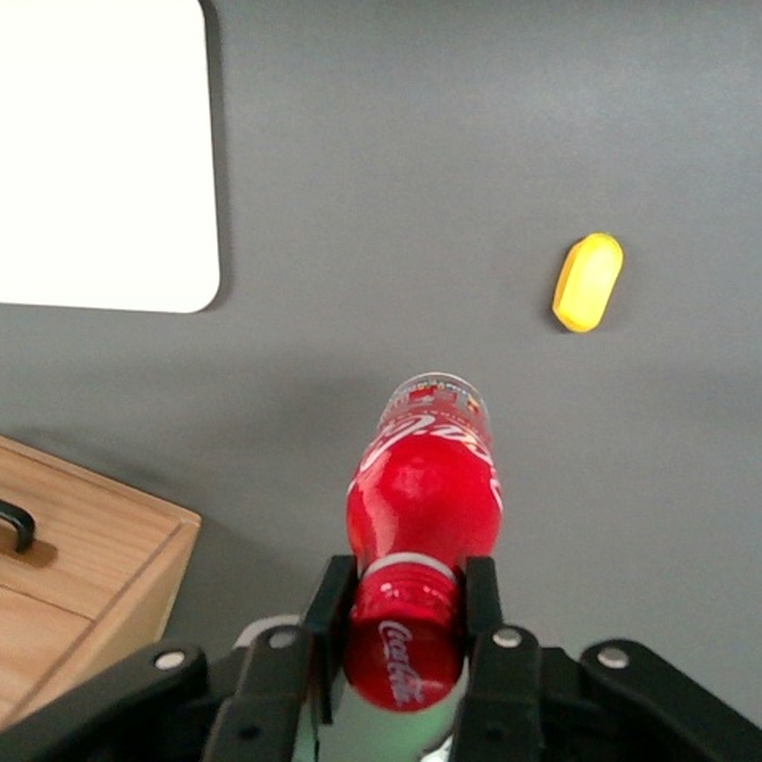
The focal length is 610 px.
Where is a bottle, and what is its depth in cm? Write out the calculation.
Position in the image: (424, 507)
Edge pixels: (350, 540), (495, 543)
Size in pixels = √((495 - 350)² + (543 - 540)²) = 145 px
Real size ≈ 4.0 cm
Depth = focal length · real size / size in pixels = 610 · 4.0 / 145 = 16.8 cm
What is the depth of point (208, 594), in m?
0.648
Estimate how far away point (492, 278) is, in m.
0.537
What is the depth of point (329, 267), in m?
0.537
